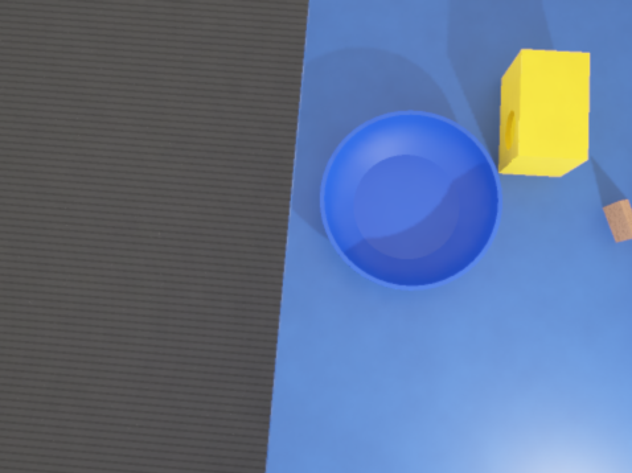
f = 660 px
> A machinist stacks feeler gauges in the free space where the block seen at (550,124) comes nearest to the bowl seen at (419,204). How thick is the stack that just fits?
0.7 inches
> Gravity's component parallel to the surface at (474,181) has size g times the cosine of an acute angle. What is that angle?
44°
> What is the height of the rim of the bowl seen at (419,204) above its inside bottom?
2.1 inches
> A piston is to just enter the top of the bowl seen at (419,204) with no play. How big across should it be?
7.9 inches
